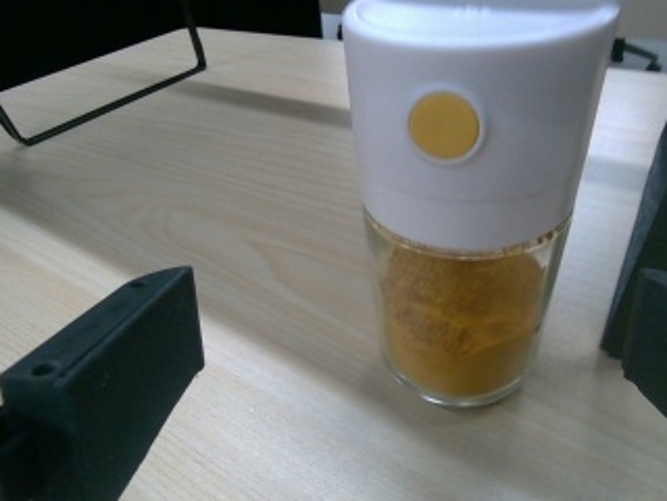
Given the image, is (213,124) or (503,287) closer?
(503,287)

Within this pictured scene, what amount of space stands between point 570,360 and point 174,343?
0.576 feet

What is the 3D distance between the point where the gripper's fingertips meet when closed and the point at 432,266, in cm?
3.9

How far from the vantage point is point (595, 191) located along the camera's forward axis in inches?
11.28

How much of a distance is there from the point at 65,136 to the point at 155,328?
17.84 inches

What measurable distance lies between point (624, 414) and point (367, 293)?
0.127 m

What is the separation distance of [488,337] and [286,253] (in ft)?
0.474

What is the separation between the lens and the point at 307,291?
24.7 cm

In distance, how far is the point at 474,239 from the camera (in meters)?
0.138

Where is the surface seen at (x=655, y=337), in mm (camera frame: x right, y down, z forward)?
(60, 16, 80)

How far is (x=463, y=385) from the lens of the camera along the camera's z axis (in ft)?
0.573

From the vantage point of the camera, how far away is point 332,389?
19.8cm

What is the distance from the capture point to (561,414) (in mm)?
174

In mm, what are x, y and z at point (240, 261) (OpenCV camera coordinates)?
(-54, 7, 273)

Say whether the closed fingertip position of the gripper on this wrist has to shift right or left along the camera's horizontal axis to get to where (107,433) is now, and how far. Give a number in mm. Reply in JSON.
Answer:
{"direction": "left", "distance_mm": 49}

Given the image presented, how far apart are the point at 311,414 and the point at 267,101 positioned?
0.357m

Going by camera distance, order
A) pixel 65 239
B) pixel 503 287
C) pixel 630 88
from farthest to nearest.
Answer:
pixel 630 88, pixel 65 239, pixel 503 287

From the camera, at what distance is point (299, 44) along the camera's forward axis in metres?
0.613

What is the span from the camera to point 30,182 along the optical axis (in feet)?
1.253

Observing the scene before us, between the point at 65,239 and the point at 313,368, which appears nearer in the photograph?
the point at 313,368

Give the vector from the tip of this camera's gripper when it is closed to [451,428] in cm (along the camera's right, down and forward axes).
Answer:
(2.9, 6.4, 6.5)

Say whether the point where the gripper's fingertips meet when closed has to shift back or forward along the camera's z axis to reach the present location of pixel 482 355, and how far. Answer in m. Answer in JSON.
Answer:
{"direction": "forward", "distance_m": 0.053}

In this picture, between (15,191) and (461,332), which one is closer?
(461,332)

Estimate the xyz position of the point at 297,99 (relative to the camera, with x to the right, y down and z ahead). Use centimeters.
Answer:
(-3.6, -15.4, 46.4)

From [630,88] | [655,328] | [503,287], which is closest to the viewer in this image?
[655,328]

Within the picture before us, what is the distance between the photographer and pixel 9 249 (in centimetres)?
31.1

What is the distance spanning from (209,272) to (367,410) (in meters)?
0.130
